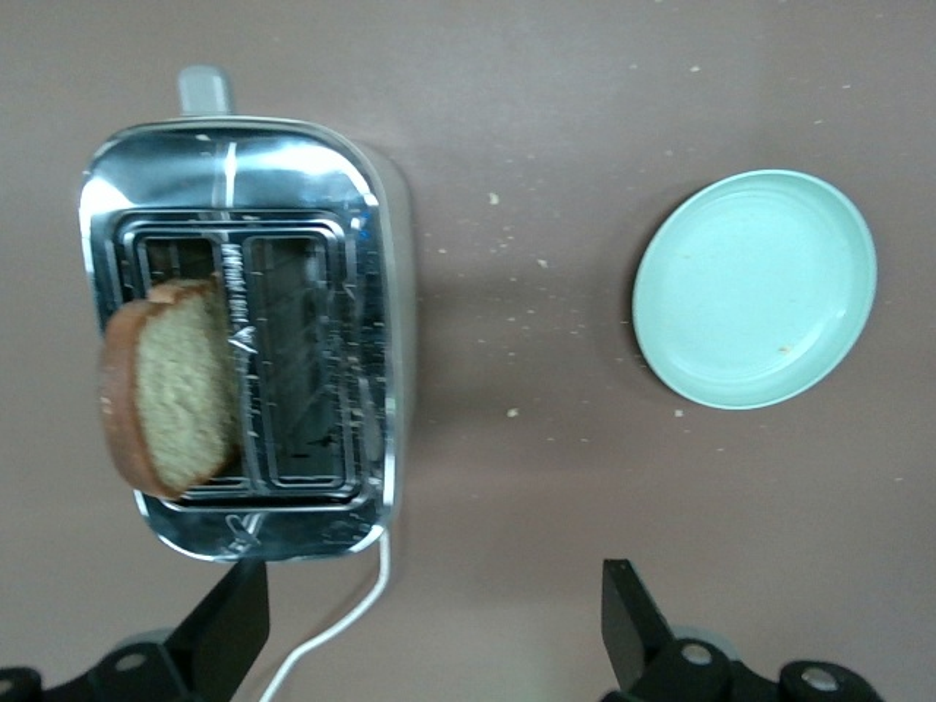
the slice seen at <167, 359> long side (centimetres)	10.6
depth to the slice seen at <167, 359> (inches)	10.7
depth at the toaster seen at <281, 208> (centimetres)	27.4
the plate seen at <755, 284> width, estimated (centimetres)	19.7
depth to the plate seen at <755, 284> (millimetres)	476
